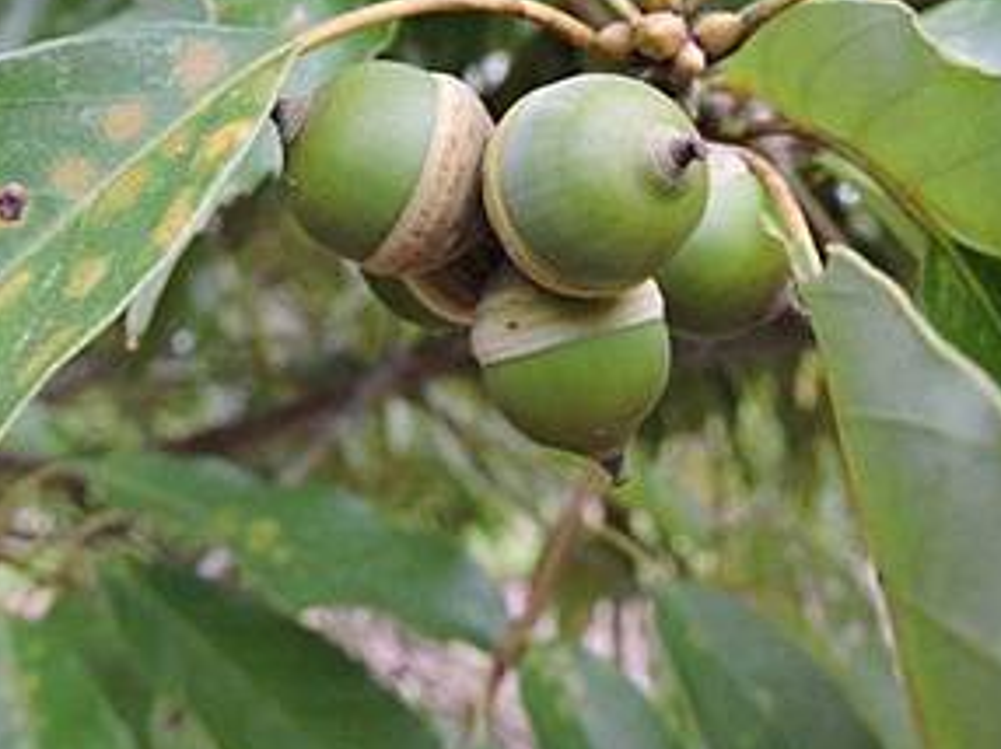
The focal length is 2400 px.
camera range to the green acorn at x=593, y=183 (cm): 15.8
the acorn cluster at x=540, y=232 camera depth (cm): 16.1
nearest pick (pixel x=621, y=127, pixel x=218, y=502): pixel x=621, y=127
